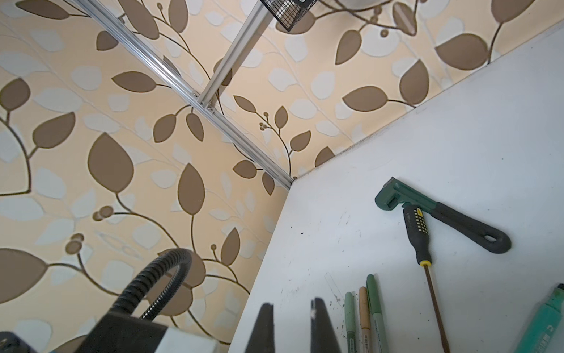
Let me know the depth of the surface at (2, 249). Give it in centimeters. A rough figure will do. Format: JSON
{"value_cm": 48}

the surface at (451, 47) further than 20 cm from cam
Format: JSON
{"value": true}

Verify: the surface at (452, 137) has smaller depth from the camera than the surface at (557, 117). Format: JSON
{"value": false}

